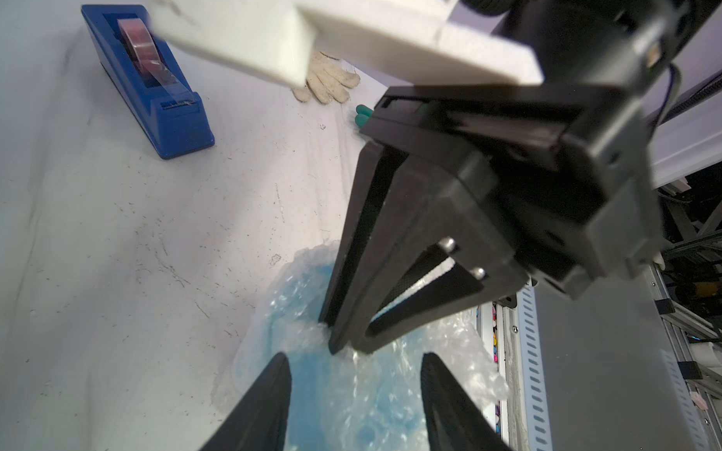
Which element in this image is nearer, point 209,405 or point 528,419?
point 209,405

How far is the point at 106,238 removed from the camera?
0.820 ft

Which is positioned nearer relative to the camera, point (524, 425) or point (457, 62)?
point (457, 62)

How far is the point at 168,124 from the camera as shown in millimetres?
274

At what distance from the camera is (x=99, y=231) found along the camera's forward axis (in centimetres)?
25.0

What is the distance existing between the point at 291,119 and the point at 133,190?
0.221 metres

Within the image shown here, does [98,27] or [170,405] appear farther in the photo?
[98,27]

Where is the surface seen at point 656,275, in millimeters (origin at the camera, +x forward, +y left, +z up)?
(667, -755, -119)

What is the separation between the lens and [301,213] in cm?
34.1

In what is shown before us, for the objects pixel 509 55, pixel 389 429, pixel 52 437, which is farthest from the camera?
pixel 52 437

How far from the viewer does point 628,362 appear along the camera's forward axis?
47.3 cm

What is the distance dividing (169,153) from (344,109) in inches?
10.89

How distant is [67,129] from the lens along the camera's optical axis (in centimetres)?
27.6

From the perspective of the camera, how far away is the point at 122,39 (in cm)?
28.4

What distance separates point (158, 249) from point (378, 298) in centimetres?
26.7

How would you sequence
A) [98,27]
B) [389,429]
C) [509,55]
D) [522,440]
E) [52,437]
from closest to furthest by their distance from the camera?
[509,55], [389,429], [52,437], [98,27], [522,440]

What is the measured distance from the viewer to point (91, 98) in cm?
29.9

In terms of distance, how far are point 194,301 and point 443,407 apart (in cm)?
26.0

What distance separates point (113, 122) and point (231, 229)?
17.8 centimetres

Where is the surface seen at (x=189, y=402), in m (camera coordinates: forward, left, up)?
(0.224, 0.145, -0.140)

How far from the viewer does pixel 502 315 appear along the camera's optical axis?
406 mm

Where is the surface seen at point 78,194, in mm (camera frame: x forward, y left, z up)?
(256, 278, 29)

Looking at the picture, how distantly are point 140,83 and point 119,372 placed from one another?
0.254 m
